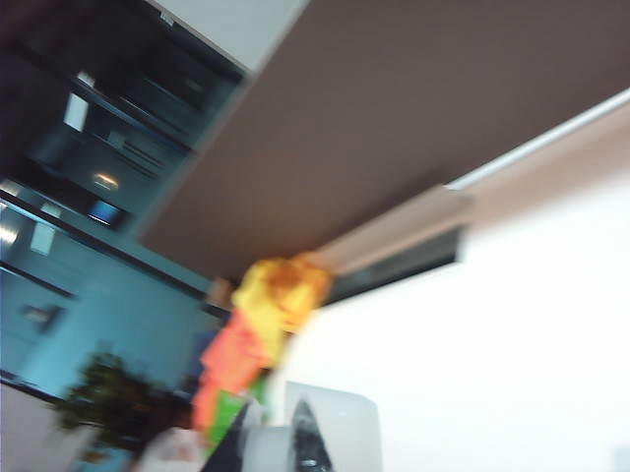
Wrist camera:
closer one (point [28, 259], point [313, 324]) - point [313, 324]
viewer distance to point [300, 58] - 53.3 cm
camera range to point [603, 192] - 45.0 cm
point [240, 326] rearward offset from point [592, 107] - 39.3 cm
